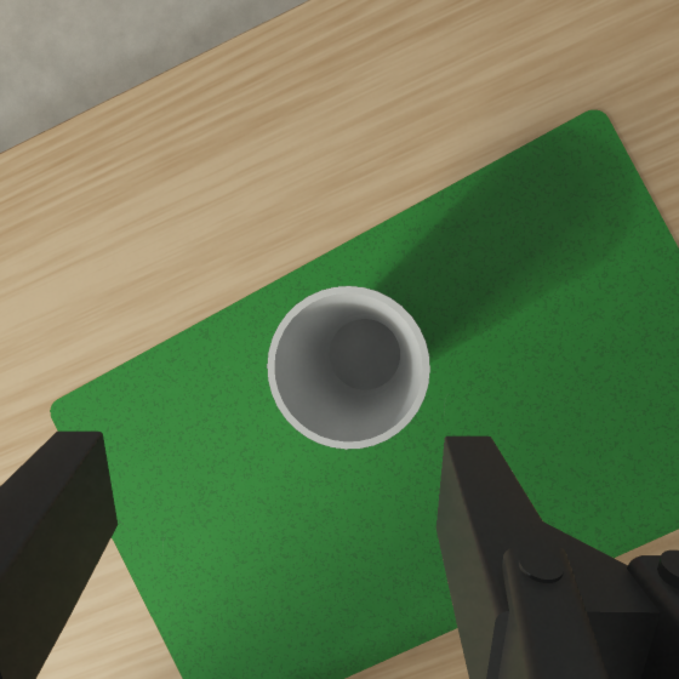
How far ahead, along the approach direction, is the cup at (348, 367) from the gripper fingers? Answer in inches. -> The cup at (348, 367): 9.4 inches.
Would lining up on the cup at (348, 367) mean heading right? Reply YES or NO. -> YES
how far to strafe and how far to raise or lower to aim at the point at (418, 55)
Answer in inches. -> Shift 2.2 inches to the right and 3.1 inches up.
